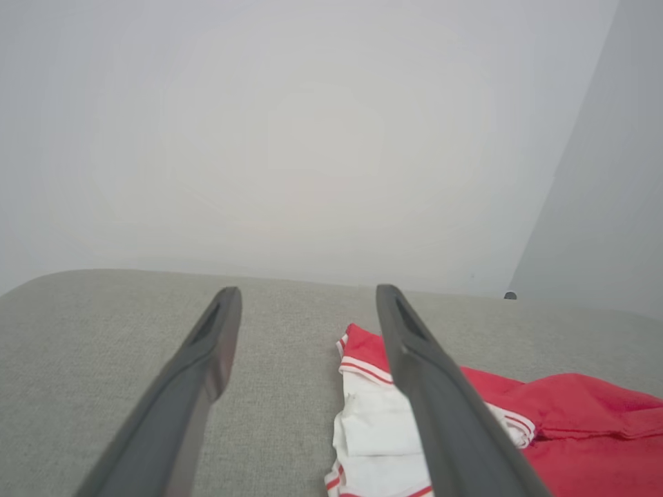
Question: How far is the point at column 635, row 284 from me, looking through this camera (cm)?
Answer: 87.0

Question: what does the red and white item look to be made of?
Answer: Fabric

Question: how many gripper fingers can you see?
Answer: There are two gripper fingers in view.

Question: In this picture, how far from the camera is the point at column 85, row 166 (cm)?
Answer: 59.0

Question: Work out how far the garment located at column 598, row 428 is from the camera's viewpoint. Use cm.
Answer: 29.0

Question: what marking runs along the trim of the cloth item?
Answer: It has thin contrasting stripes in red and white along its edges.

